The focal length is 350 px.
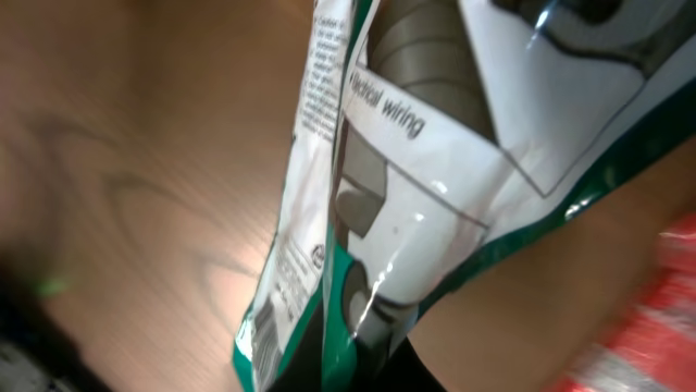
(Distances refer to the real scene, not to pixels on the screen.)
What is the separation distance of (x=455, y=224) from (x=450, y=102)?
0.021 m

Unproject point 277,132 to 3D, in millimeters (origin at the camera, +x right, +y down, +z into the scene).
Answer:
(-55, -51, 290)

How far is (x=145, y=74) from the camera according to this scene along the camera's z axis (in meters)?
0.312

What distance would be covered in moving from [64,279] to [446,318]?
35.9 centimetres

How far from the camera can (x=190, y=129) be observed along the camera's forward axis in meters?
0.306

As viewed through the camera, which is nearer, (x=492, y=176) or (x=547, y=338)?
(x=492, y=176)

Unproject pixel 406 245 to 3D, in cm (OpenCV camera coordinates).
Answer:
(1.1, 0.9, 6.4)

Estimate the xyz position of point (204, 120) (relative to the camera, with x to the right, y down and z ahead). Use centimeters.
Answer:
(-12.0, -6.4, 30.3)

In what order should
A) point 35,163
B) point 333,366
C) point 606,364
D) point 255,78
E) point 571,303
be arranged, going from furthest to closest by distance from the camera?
point 35,163 > point 255,78 > point 571,303 > point 606,364 > point 333,366

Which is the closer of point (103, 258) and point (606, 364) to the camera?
point (606, 364)

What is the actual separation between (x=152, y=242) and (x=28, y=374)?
0.569ft

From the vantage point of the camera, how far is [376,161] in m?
0.067

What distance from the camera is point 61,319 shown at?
0.344 meters

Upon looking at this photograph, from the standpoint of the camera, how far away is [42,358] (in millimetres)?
339

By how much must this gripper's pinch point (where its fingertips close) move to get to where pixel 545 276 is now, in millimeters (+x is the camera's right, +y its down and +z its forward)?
(147, 25, 162)

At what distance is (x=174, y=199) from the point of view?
31.2 cm

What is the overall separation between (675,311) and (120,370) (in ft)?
1.458

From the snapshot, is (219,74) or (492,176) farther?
(219,74)

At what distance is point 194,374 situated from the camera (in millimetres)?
317

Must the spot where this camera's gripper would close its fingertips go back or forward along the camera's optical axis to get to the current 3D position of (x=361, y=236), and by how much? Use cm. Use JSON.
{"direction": "back", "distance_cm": 2.6}

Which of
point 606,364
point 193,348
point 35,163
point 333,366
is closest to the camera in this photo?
point 333,366

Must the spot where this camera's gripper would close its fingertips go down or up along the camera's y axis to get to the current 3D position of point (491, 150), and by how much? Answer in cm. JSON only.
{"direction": "up", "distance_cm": 4.2}

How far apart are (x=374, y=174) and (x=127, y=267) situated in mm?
338

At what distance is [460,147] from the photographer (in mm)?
60

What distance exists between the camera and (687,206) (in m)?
0.237

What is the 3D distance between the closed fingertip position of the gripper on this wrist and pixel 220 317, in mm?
252
